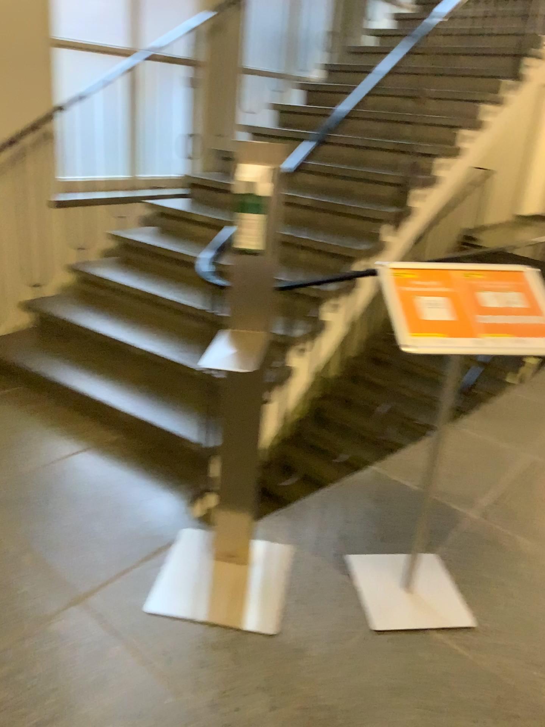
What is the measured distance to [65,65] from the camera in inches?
147

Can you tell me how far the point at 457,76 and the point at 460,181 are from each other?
67cm

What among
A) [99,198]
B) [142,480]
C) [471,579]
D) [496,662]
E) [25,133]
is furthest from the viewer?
[99,198]

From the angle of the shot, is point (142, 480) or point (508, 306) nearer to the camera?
point (508, 306)

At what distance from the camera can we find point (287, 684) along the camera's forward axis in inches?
63.7

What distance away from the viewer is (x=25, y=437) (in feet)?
8.75

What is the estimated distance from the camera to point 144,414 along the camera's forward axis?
261 cm

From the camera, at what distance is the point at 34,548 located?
2.02 meters

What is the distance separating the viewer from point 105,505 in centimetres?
227

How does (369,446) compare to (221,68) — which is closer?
(369,446)

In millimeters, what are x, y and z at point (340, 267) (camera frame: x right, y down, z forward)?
(377, -482, 3277)

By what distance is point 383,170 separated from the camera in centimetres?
382

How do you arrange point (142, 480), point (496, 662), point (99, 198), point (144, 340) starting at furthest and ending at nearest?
point (99, 198) → point (144, 340) → point (142, 480) → point (496, 662)

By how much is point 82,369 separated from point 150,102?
75.1 inches

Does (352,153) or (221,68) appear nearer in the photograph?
(352,153)

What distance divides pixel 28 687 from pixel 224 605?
589 millimetres

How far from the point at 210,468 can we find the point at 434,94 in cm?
316

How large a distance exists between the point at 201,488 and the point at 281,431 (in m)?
0.44

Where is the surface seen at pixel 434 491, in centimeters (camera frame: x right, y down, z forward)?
(69, 57, 254)

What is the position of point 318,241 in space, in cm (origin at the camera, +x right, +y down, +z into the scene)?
(26, -64, 336)

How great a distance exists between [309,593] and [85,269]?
8.04ft

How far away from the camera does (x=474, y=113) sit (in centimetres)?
402

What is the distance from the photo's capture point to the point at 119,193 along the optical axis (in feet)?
12.8
